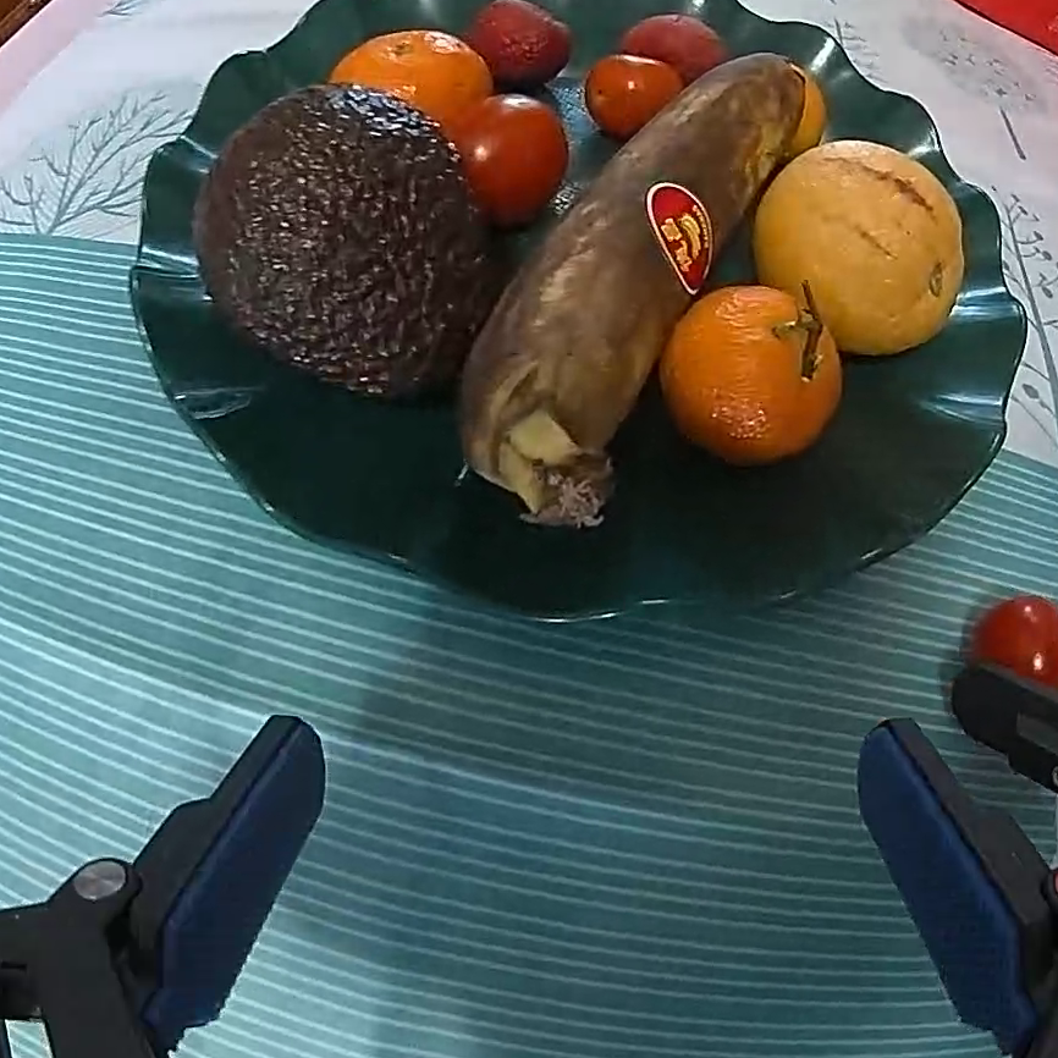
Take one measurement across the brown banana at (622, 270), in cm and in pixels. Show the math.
Real size ≈ 3.3 cm
Edges: (548, 229), (686, 306)
Size in pixels = √((686 − 548)² + (306 − 229)²) = 158 px
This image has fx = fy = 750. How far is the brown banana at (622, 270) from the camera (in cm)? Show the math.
Depth = focal length × real size / size in pixels = 750 × 3.3 / 158 = 15.7 cm
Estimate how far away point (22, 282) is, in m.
0.172
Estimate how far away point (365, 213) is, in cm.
12.4
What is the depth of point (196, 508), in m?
0.155
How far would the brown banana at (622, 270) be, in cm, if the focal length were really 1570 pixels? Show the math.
Depth = focal length × real size / size in pixels = 1570 × 3.3 / 158 = 32.8 cm
